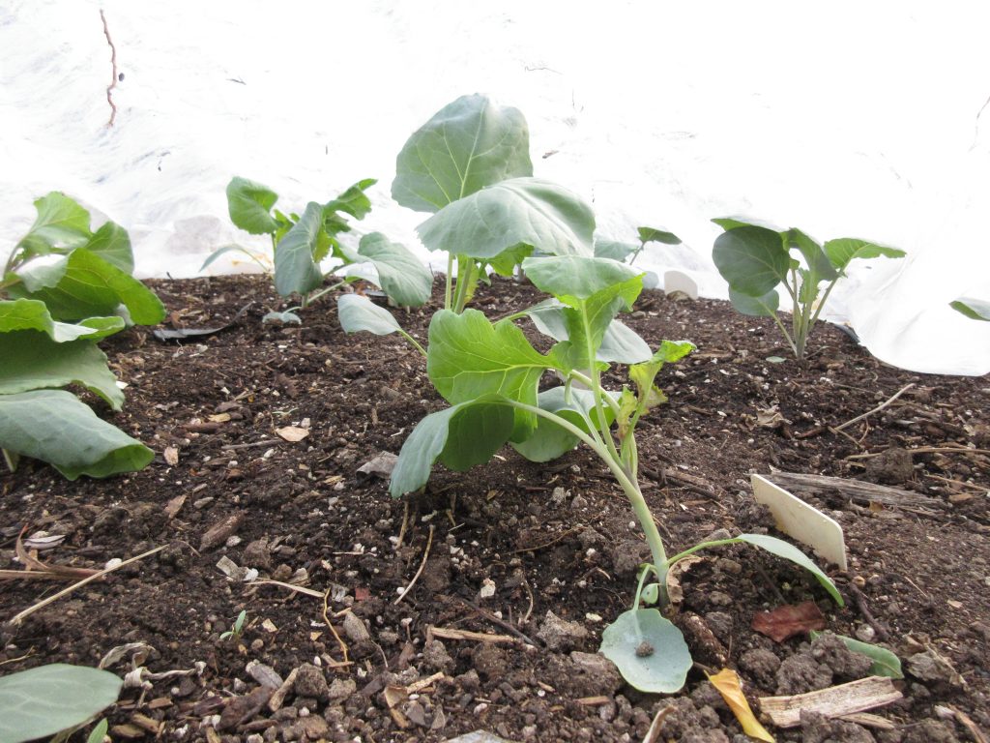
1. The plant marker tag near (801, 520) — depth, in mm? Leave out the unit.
396
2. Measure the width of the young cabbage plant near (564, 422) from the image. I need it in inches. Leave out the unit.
5.5
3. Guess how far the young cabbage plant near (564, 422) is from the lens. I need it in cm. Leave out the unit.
38.0
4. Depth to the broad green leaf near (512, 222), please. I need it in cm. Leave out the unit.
35.4
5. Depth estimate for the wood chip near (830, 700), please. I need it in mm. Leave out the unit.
324
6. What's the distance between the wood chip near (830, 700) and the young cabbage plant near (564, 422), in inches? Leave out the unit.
5.6
